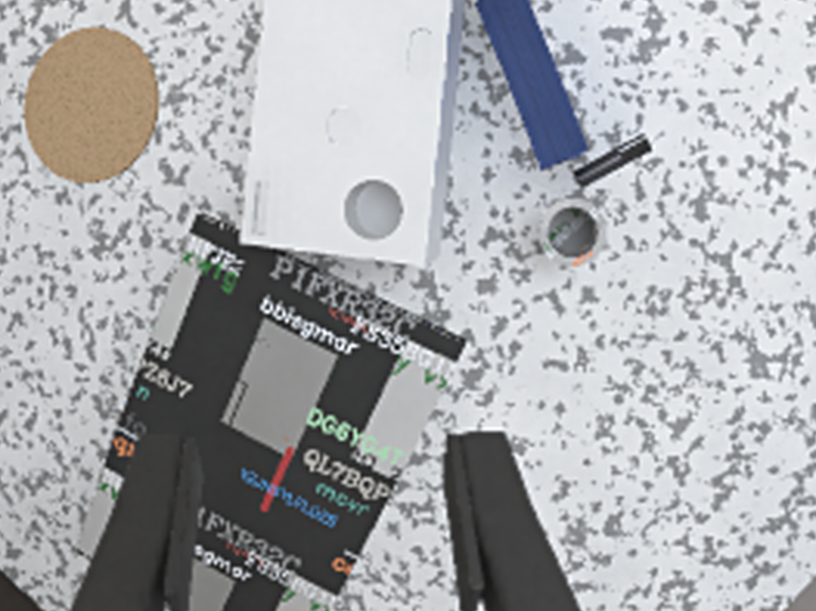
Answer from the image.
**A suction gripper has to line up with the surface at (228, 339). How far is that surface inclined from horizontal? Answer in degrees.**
Approximately 0°.

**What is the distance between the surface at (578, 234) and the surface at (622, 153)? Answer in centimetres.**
Approximately 4.9 cm.

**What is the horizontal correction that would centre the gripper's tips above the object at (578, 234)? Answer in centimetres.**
Approximately 6.1 cm.

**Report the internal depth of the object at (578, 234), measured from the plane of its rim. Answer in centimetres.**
Approximately 3.9 cm.

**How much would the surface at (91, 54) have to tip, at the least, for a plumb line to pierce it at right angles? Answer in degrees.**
Approximately 0°.

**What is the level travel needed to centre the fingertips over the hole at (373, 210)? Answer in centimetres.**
Approximately 5.7 cm.

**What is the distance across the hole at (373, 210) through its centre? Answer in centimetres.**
Approximately 2.9 cm.

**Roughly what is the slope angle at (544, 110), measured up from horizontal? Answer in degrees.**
Approximately 76°.

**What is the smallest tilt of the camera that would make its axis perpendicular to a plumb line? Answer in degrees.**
Approximately 78°.

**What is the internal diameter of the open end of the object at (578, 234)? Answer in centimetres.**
Approximately 2.5 cm.

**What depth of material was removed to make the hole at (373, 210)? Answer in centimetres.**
Approximately 2.7 cm.

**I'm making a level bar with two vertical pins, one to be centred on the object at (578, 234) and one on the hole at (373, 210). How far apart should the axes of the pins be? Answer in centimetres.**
Approximately 9.7 cm.

